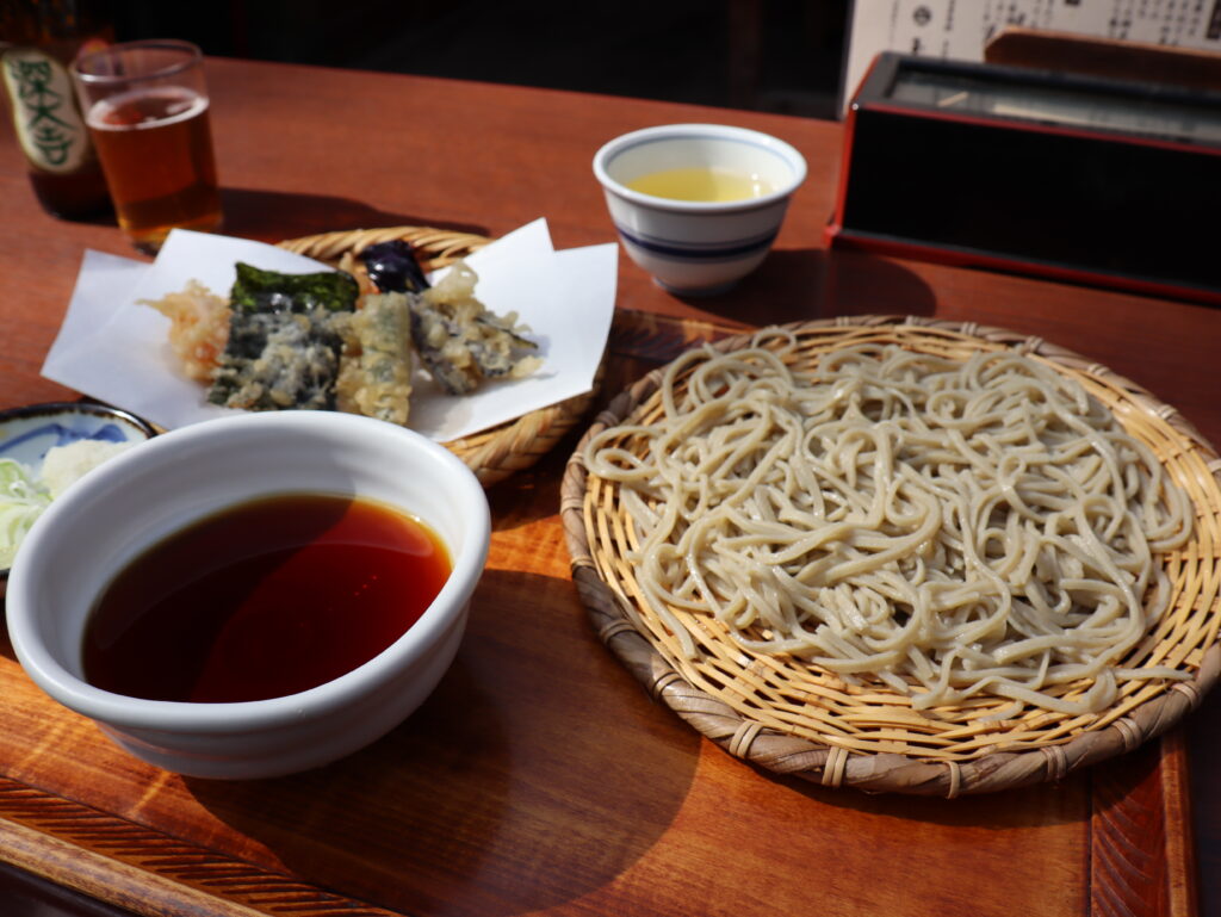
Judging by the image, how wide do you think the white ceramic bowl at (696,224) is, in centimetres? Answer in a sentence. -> A gripper closing on the white ceramic bowl at (696,224) needs an opening of about 7.3 centimeters.
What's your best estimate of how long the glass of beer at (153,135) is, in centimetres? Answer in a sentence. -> The longest visible dimension of the glass of beer at (153,135) is 8.3 centimeters.
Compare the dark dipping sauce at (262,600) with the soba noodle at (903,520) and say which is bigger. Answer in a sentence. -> Between the dark dipping sauce at (262,600) and the soba noodle at (903,520), the physically larger object is the soba noodle.
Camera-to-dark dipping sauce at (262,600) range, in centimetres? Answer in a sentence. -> The dark dipping sauce at (262,600) is at a depth of 40.1 centimeters.
